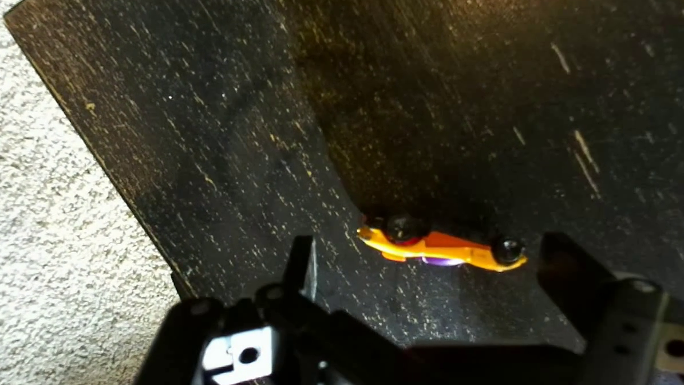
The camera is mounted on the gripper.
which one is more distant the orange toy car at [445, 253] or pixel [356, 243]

pixel [356, 243]

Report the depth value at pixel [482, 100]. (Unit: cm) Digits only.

19.1

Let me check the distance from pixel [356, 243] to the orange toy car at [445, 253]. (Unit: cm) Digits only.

4.5

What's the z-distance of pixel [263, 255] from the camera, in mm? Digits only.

203

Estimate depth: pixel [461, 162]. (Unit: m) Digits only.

0.194

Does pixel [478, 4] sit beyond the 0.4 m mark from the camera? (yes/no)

no

